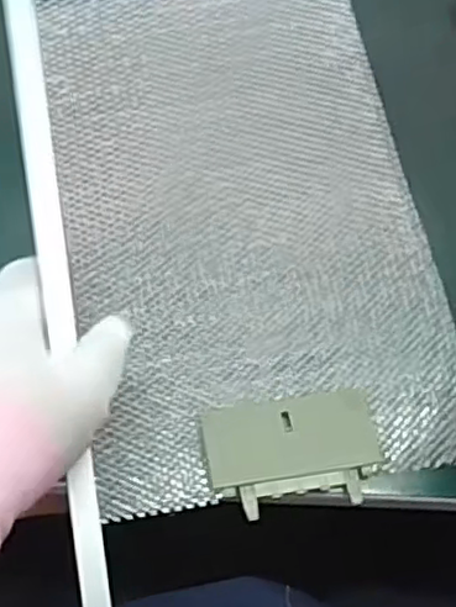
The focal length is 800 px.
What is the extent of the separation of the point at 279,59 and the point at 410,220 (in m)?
0.137

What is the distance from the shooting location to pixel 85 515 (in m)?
0.329

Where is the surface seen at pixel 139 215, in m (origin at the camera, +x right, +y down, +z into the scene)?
(-0.051, -0.050, 0.459)

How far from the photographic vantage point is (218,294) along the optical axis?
44.0 cm

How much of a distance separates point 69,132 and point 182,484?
0.220 meters

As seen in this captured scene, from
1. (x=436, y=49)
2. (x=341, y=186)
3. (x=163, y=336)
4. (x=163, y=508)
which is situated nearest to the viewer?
(x=163, y=508)

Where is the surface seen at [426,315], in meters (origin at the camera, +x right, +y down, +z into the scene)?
(0.106, 0.007, 0.435)

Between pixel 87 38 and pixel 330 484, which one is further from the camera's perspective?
pixel 87 38

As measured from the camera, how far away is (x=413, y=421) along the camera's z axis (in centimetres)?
41.1

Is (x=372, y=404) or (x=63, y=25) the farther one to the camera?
(x=63, y=25)

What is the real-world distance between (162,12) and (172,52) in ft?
0.106

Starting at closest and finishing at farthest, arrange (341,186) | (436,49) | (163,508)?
1. (163,508)
2. (341,186)
3. (436,49)

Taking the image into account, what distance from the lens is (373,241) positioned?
455mm

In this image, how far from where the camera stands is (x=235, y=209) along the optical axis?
467 millimetres

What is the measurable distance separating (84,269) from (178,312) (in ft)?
0.184

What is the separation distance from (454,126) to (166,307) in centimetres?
22.1

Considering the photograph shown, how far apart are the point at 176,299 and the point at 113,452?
9.3 centimetres

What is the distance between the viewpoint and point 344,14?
0.525 metres

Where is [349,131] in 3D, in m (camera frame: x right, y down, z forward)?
(0.071, -0.101, 0.489)

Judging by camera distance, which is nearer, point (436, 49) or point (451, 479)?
point (451, 479)

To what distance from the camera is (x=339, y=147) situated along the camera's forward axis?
1.590ft

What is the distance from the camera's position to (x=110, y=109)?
1.604 feet

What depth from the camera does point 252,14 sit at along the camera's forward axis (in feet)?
1.732
